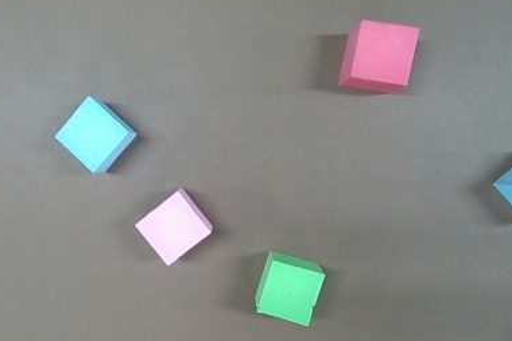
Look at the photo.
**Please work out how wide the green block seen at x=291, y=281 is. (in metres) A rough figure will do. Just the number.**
0.06

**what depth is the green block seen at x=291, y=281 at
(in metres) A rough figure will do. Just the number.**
0.57

